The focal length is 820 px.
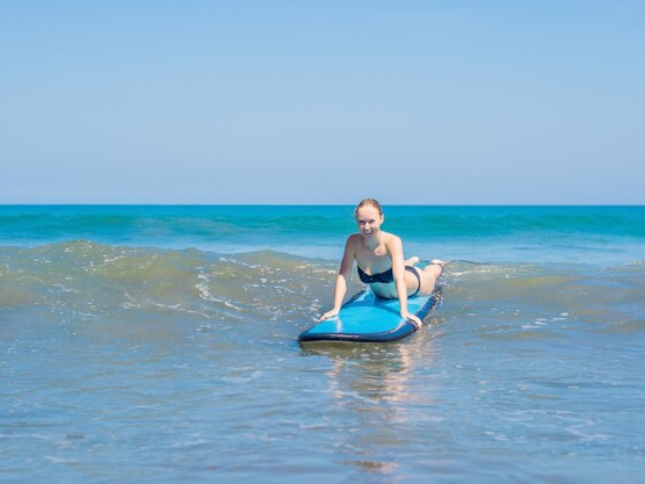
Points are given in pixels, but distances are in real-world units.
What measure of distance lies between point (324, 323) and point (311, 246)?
19729 mm

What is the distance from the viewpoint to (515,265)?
1511 centimetres

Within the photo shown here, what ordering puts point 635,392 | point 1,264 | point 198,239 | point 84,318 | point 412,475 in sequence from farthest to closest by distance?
point 198,239 → point 1,264 → point 84,318 → point 635,392 → point 412,475

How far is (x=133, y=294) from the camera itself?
10832 mm

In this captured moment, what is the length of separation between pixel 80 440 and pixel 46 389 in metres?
1.40

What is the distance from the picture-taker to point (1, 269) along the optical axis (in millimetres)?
11702

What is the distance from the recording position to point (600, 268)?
45.8ft

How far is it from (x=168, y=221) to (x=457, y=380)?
29840 millimetres

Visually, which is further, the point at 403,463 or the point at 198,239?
the point at 198,239

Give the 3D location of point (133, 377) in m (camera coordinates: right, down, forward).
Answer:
(-1.43, 1.03, 6.24)

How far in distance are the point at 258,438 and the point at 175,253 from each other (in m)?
10.2

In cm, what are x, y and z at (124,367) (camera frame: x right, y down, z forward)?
(-160, 101, 665)

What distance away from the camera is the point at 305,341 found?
24.5 ft

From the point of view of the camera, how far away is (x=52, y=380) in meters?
6.15

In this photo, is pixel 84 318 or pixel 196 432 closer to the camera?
pixel 196 432

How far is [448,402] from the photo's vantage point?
212 inches

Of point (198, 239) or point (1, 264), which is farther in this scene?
point (198, 239)

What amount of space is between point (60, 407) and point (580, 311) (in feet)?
20.7

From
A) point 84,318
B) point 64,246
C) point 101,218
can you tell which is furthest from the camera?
point 101,218

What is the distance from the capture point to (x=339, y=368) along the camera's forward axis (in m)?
6.52

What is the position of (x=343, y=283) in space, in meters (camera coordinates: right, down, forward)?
(0.22, 0.42, 8.28)

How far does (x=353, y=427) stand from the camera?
187 inches

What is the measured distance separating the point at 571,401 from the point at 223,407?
7.53 feet
